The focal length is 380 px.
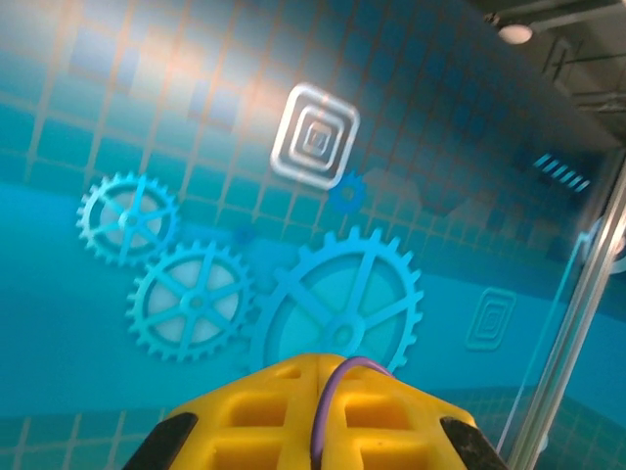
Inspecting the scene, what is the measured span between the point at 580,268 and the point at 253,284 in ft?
2.438

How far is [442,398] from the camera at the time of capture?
652mm

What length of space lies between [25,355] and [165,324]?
110mm

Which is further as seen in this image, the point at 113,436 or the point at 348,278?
the point at 348,278

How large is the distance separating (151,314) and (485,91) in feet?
1.633

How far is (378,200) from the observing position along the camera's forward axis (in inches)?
18.34

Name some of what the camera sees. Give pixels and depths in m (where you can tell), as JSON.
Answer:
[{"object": "blue wall", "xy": [146, 117], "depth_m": 0.311}, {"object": "thin purple cable", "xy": [327, 401]}]

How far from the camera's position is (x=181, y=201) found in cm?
34.4

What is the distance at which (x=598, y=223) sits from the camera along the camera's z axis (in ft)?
2.585

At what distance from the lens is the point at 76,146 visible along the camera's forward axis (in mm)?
290

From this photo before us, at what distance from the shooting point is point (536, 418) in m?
0.822

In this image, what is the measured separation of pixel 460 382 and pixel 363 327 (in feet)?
0.936

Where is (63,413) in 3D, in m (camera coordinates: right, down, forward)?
(-0.221, 0.159, 0.333)

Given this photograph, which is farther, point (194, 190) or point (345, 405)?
point (194, 190)

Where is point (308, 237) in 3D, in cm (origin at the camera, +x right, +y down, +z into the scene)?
(-0.5, 0.3, 42.7)

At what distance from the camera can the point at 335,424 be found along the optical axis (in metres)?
0.061

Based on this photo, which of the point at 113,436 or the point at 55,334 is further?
the point at 113,436

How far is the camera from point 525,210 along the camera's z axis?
0.640m
